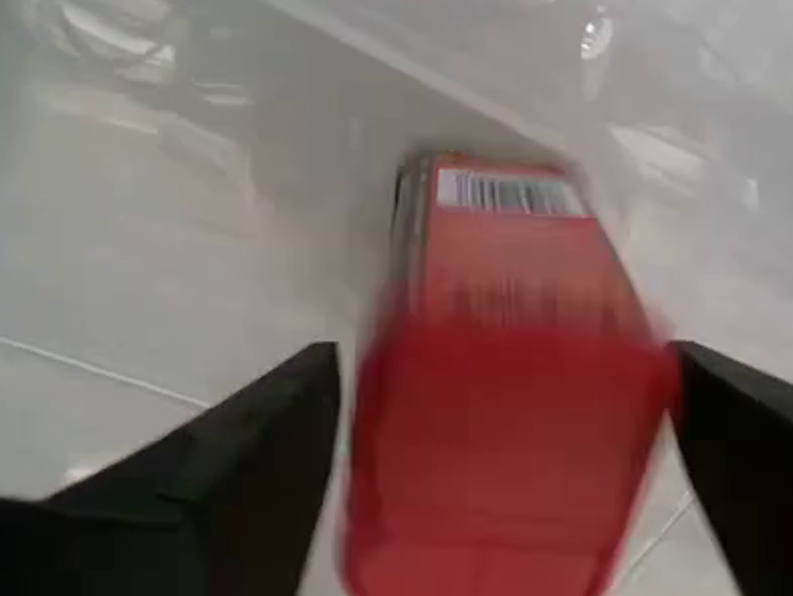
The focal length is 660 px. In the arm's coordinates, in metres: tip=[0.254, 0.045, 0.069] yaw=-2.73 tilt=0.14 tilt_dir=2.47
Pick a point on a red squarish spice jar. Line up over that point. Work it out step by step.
Red squarish spice jar: at (501, 376)
Where the gripper would land: (510, 367)
Error right in the image ≈ -0.004 m
Error up in the image ≈ 0.009 m
Image right, in the arm's axes = (cos(yaw), sin(yaw)) = (cos(-2.73), sin(-2.73)) = (-0.916, -0.400)
Image up, in the arm's axes = (-sin(yaw), cos(yaw)) = (0.400, -0.916)
Move = error right × image right + error up × image up = -0.004 × (-0.916, -0.400) + 0.009 × (0.400, -0.916) = (0.007, -0.007) m
New position = tip + move = (0.254, 0.045) + (0.007, -0.007) = (0.261, 0.038) m
Length of the move = √(0.007² + (-0.007)²) = 0.010 m
Lined up to begin with (within 0.02 m)? 0.010 < 0.02, so yes
